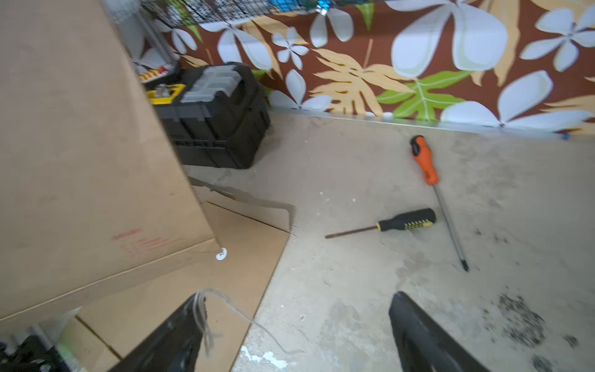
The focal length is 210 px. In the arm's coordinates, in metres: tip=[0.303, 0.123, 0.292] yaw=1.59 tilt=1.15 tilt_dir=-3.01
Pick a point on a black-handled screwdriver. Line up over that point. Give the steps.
Black-handled screwdriver: pixel (418, 219)
Where the gripper would land: (341, 345)
Error right in the image ~ 0.151 m
Error up in the image ~ 0.161 m
Image right, in the arm's axes = (cos(yaw), sin(yaw)) = (cos(1.59), sin(1.59)) = (-0.019, 1.000)
Image up, in the arm's axes = (-sin(yaw), cos(yaw)) = (-1.000, -0.019)
Move = error right * image right + error up * image up = 0.151 * (-0.019, 1.000) + 0.161 * (-1.000, -0.019) = (-0.164, 0.148) m
New position = tip + move = (0.303, 0.123) + (-0.164, 0.148) = (0.139, 0.271) m
Length of the move = sqrt((-0.164)**2 + 0.148**2) = 0.221 m
Lined up to begin with (within 0.02 m)? 0.221 >= 0.02, so no
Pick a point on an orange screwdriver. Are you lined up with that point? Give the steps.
Orange screwdriver: pixel (422, 152)
Where the gripper would land: (341, 345)
Error right in the image ~ 0.200 m
Error up in the image ~ 0.292 m
Image right, in the arm's axes = (cos(yaw), sin(yaw)) = (cos(1.59), sin(1.59)) = (-0.019, 1.000)
Image up, in the arm's axes = (-sin(yaw), cos(yaw)) = (-1.000, -0.019)
Move = error right * image right + error up * image up = 0.200 * (-0.019, 1.000) + 0.292 * (-1.000, -0.019) = (-0.296, 0.194) m
New position = tip + move = (0.303, 0.123) + (-0.296, 0.194) = (0.007, 0.317) m
Length of the move = sqrt((-0.296)**2 + 0.194**2) = 0.354 m
Lined up (within 0.02 m)? 0.354 >= 0.02, so no
